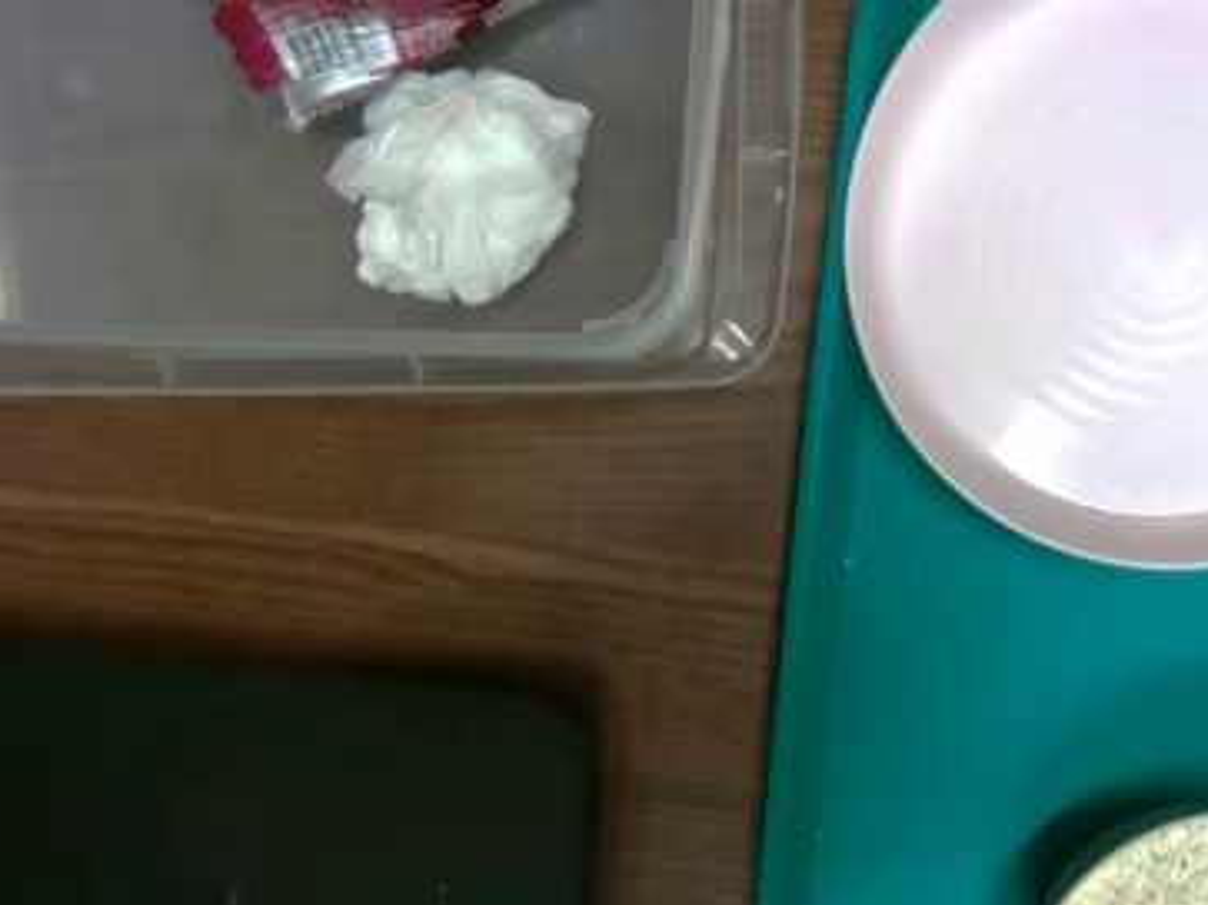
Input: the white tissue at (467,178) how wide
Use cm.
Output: approximately 7.4 cm
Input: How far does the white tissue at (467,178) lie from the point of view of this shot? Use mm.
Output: approximately 300 mm
